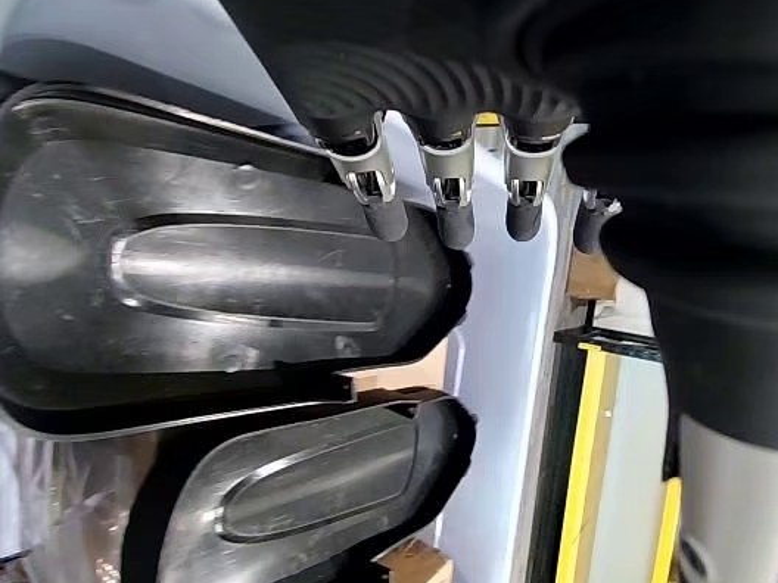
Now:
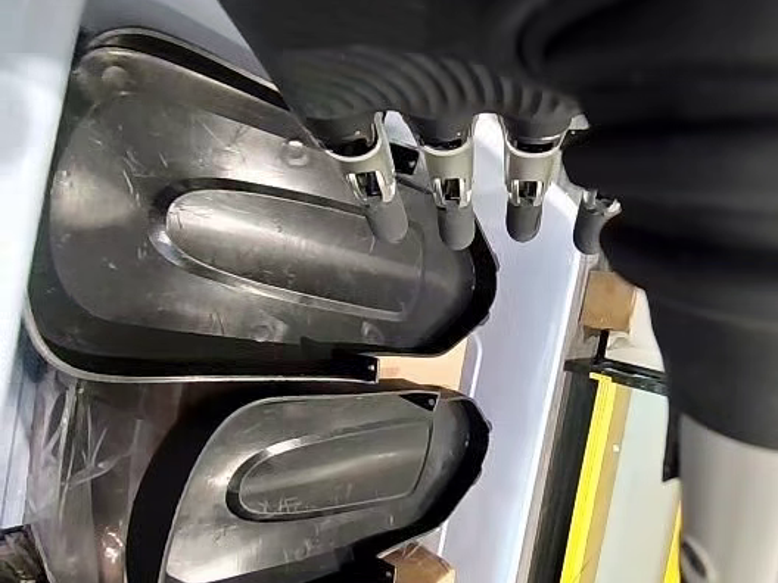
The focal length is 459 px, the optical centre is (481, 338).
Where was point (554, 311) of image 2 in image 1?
[532, 303]
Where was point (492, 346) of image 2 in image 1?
[475, 336]
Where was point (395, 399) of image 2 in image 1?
[375, 411]
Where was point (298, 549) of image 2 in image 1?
[293, 563]
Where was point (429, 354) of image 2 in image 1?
[407, 361]
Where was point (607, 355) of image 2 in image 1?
[595, 324]
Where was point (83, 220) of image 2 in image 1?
[32, 274]
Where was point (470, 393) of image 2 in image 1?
[455, 389]
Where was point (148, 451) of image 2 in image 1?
[132, 486]
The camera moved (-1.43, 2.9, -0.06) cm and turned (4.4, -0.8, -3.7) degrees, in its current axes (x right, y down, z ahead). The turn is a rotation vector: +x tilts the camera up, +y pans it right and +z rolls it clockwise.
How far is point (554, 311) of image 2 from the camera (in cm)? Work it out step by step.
Match in image 1: (532, 303)
Lens distortion: small
Without the rotation = (532, 303) rotated by (-4.4, 0.8, 3.7) degrees = (539, 342)
Shift in y = 342 - 311 = 31 px
Pixels from centre = 342 - 338 = 4 px
Depth = (focal length · move down - pixels from centre · move ahead) / shift = (459 · 2.9 - 4 · (-0.06)) / 31 = (1331.1 - (-0.24)) / 31 = 1331.34 / 31 = 42.9 cm
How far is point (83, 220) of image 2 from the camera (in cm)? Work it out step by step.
Match in image 1: (32, 274)
Lens distortion: small
Without the rotation = (32, 274) rotated by (-4.4, 0.8, 3.7) degrees = (53, 282)
Shift in y = 282 - 220 = 62 px
Pixels from centre = 282 - 338 = -56 px
Depth = (focal length · move down - pixels from centre · move ahead) / shift = (459 · 2.9 - (-56) · (-0.06)) / 62 = (1331.1 - 3.36) / 62 = 1327.74 / 62 = 21.4 cm
